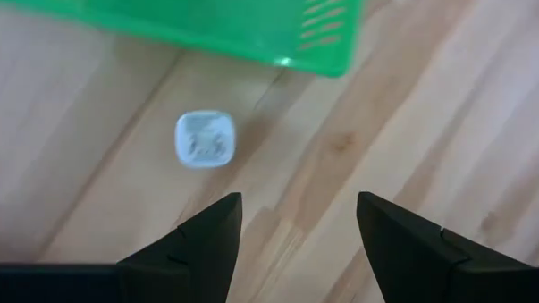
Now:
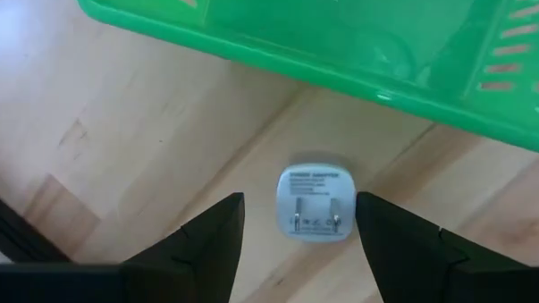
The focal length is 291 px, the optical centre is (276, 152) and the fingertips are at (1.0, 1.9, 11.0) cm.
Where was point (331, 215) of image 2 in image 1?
[218, 145]
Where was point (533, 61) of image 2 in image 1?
[317, 27]
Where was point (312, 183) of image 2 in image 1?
[202, 124]
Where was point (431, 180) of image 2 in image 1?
[283, 116]
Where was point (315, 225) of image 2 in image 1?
[207, 154]
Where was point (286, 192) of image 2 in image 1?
[184, 133]
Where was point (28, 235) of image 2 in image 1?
out of view
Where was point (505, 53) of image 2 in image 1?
[307, 24]
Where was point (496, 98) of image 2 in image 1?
[306, 52]
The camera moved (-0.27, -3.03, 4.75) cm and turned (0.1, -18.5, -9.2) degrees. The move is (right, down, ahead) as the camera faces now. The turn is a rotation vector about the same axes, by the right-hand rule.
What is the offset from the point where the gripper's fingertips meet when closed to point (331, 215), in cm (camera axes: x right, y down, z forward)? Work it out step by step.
In image 1: (218, 145)
Lens distortion: small
Corrected for the turn = (218, 145) rotated by (-0.1, 18.5, 9.2) degrees = (314, 144)
Disparity in y = 144 - 215 = -71 px
Pixels from centre = 144 - 152 = -8 px
Depth = (focal length * move down - pixels from centre * move ahead) / disparity = (291 * (-3.03) - (-8) * 4.75) / (-71) = (-881.73 - (-38)) / (-71) = -843.73 / (-71) = 11.9 cm
Right of the camera = (x - centre x) * depth / focal length = (331 - 276) * 11.9 / 291 = 2.2 cm
Down from the camera = (y - centre y) * depth / focal length = (215 - 152) * 11.9 / 291 = 2.6 cm
Offset = (right, down, depth) - fingertips = (2.2, 2.6, 11.9) - (1.0, 1.9, 11.0) = (1.2, 0.7, 0.9) cm
Would closing now pinch that exact spot? maybe
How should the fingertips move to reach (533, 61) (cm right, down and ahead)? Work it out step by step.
In image 1: (317, 27)
Lens distortion: small
Corrected for the turn = (317, 27) rotated by (-0.1, 18.5, 9.2) degrees = (444, 30)
Disparity in x = 444 - 533 = -89 px
Pixels from centre = 444 - 276 = 168 px
Depth = (focal length * move right - pixels from centre * move ahead) / disparity = (291 * (-0.27) - 168 * 4.75) / (-89) = (-78.57 - 798) / (-89) = -876.57 / (-89) = 9.8 cm
Right of the camera = (x - centre x) * depth / focal length = (533 - 276) * 9.8 / 291 = 8.7 cm
Down from the camera = (y - centre y) * depth / focal length = (61 - 152) * 9.8 / 291 = -3.1 cm
Offset = (right, down, depth) - fingertips = (8.7, -3.1, 9.8) - (1.0, 1.9, 11.0) = (7.7, -5.0, -1.2) cm
Would closing now pinch that exact spot? no
